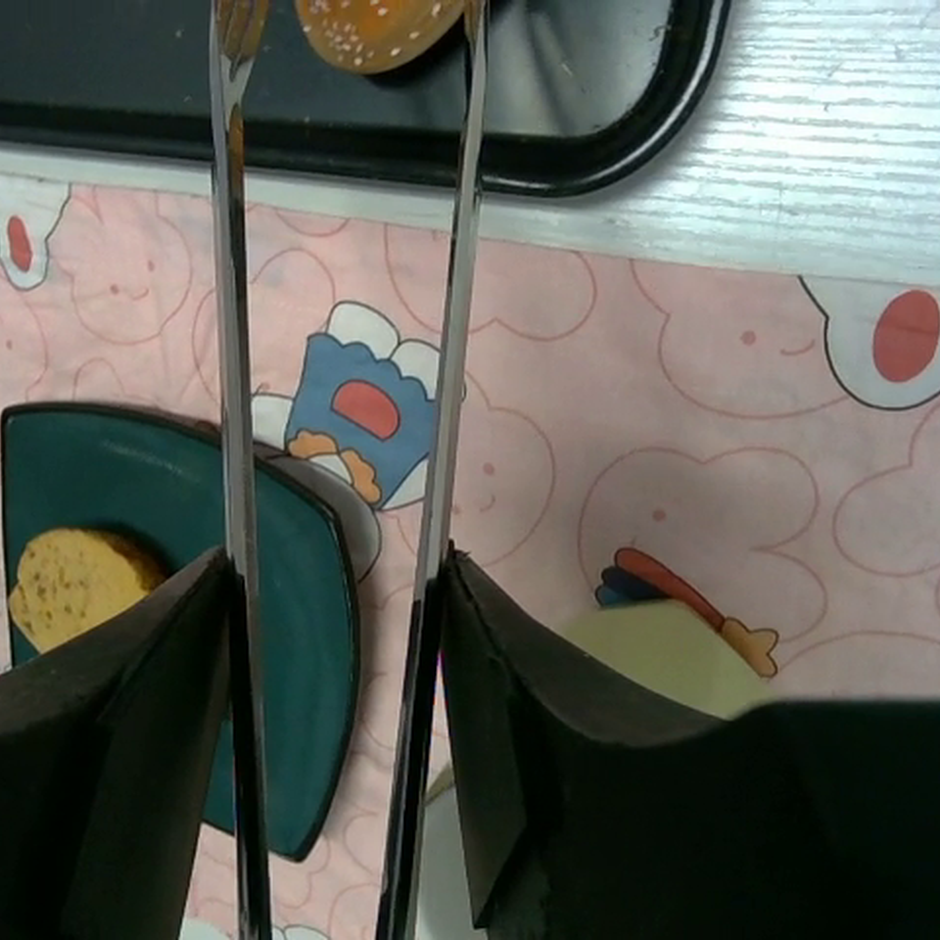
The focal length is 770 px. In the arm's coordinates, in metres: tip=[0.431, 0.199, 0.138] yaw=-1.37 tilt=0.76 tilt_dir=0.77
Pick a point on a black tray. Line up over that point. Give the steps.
Black tray: at (594, 83)
Going straight down, the gripper lands at: (517, 448)
Gap right in the image ≈ 0.018 m
Gap up in the image ≈ 0.107 m
Image right, in the arm's axes = (cos(yaw), sin(yaw)) = (cos(-1.37), sin(-1.37)) = (0.199, -0.980)
Image up, in the arm's axes = (-sin(yaw), cos(yaw)) = (0.980, 0.199)
Move = gap right × image right + gap up × image up = 0.018 × (0.199, -0.980) + 0.107 × (0.980, 0.199) = (0.108, 0.004) m
New position = tip + move = (0.431, 0.199) + (0.108, 0.004) = (0.539, 0.203) m
Length of the move = √(0.108² + 0.004²) = 0.108 m
Lined up already (within 0.02 m)? 0.108 ≥ 0.02, so no
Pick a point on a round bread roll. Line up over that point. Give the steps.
Round bread roll: at (367, 38)
Going straight down, the gripper lands at: (517, 448)
Gap right in the image ≈ -0.039 m
Gap up in the image ≈ 0.118 m
Image right, in the arm's axes = (cos(yaw), sin(yaw)) = (cos(-1.37), sin(-1.37)) = (0.199, -0.980)
Image up, in the arm's axes = (-sin(yaw), cos(yaw)) = (0.980, 0.199)
Move = gap right × image right + gap up × image up = -0.039 × (0.199, -0.980) + 0.118 × (0.980, 0.199) = (0.108, 0.062) m
New position = tip + move = (0.431, 0.199) + (0.108, 0.062) = (0.539, 0.261) m
Length of the move = √(0.108² + 0.062²) = 0.125 m
Lined up already (within 0.02 m)? 0.125 ≥ 0.02, so no
